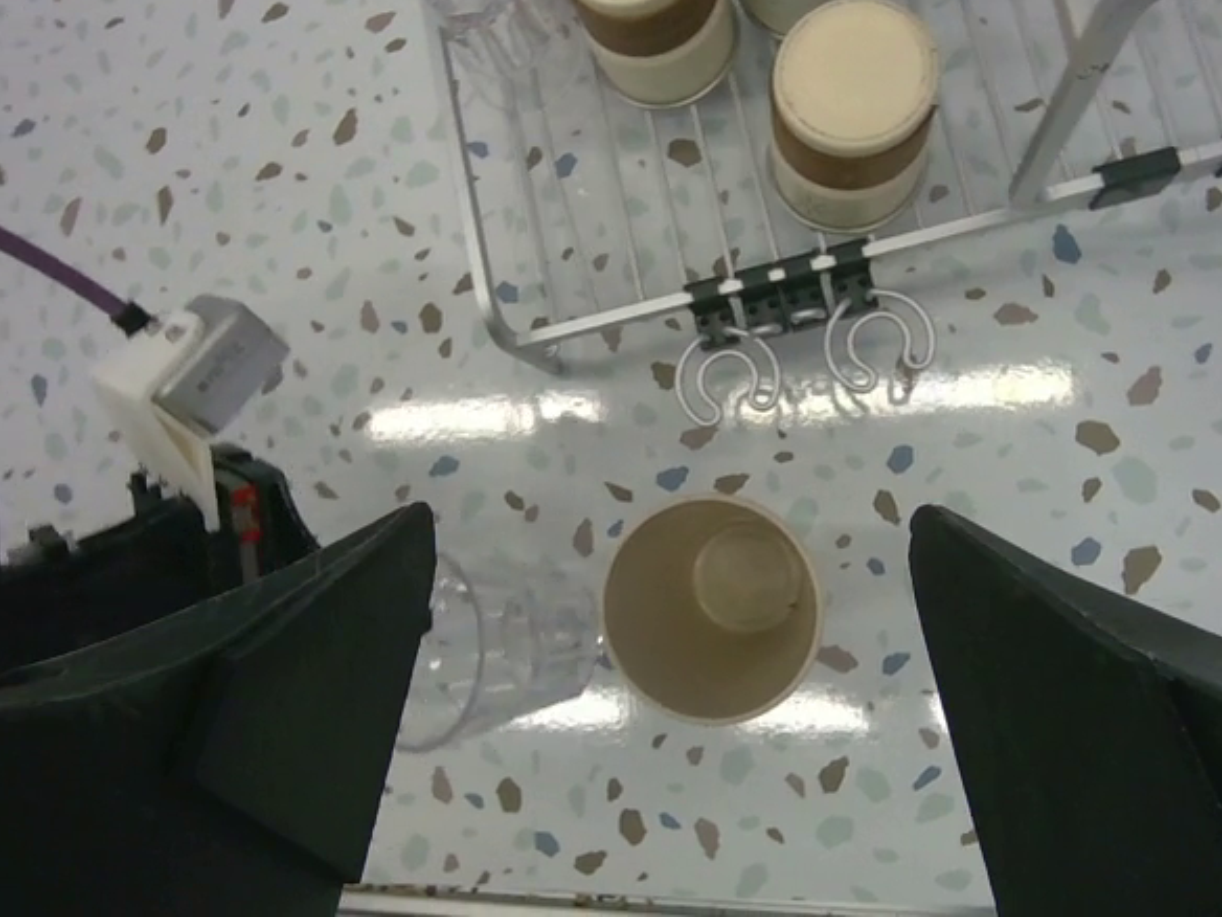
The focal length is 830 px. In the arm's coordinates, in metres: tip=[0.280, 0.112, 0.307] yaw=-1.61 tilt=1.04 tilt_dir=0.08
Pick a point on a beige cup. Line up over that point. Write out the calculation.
Beige cup: pixel (710, 608)
Where the gripper would land: (794, 542)
Offset right in the picture ≈ -0.046 m
Offset up in the picture ≈ -0.035 m
Picture right, in the arm's axes = (cos(yaw), sin(yaw)) = (cos(-1.61), sin(-1.61)) = (-0.039, -0.999)
Picture up, in the arm's axes = (-sin(yaw), cos(yaw)) = (0.999, -0.039)
Move = offset right × picture right + offset up × picture up = -0.046 × (-0.039, -0.999) + (-0.035) × (0.999, -0.039) = (-0.033, 0.047) m
New position = tip + move = (0.280, 0.112) + (-0.033, 0.047) = (0.247, 0.159) m
Length of the move = √((-0.033)² + 0.047²) = 0.057 m
Lined up to begin with (within 0.02 m)? 0.057 ≥ 0.02, so no
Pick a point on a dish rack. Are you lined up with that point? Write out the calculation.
Dish rack: pixel (1156, 80)
Where the gripper would land: (794, 542)
Offset right in the picture ≈ 0.191 m
Offset up in the picture ≈ 0.232 m
Picture right, in the arm's axes = (cos(yaw), sin(yaw)) = (cos(-1.61), sin(-1.61)) = (-0.039, -0.999)
Picture up, in the arm's axes = (-sin(yaw), cos(yaw)) = (0.999, -0.039)
Move = offset right × picture right + offset up × picture up = 0.191 × (-0.039, -0.999) + 0.232 × (0.999, -0.039) = (0.224, -0.200) m
New position = tip + move = (0.280, 0.112) + (0.224, -0.200) = (0.504, -0.088) m
Length of the move = √(0.224² + (-0.200)²) = 0.300 m
Lined up (within 0.02 m)? 0.300 ≥ 0.02, so no
